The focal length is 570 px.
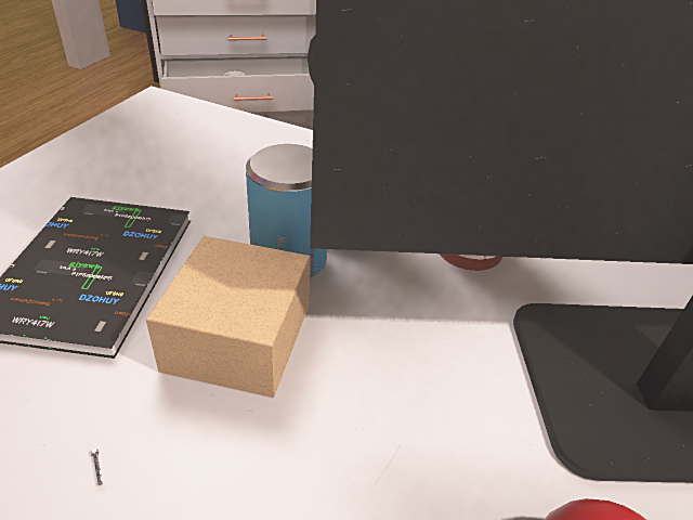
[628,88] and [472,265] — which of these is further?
[472,265]

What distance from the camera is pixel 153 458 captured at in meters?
0.391

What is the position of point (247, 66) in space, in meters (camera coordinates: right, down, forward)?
(-0.360, -0.703, 2.058)

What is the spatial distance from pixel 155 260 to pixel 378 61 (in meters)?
0.326

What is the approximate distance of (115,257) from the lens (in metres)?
0.527

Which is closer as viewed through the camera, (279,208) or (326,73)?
(326,73)

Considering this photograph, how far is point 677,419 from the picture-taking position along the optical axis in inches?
16.94

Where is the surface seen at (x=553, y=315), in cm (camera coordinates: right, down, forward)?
(18.6, 5.0, 50.8)

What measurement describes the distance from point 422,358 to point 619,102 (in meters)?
0.254

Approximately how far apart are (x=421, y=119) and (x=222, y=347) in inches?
8.50

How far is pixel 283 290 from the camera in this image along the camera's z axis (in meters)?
0.438

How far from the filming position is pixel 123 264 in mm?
520

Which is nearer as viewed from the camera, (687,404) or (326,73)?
(326,73)

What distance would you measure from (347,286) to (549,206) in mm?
235

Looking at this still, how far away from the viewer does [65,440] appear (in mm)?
397

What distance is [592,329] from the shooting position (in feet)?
1.632

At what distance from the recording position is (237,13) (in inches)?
72.23

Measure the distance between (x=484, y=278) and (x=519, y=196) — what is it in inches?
8.93

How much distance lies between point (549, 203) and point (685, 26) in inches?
4.40

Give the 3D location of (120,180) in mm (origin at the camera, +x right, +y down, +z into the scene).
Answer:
(-258, -91, 647)

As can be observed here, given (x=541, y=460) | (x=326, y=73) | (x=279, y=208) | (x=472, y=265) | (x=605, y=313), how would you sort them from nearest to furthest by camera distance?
(x=326, y=73)
(x=541, y=460)
(x=279, y=208)
(x=605, y=313)
(x=472, y=265)

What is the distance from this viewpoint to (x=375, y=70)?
288 mm

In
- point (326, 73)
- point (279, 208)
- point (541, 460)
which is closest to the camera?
point (326, 73)
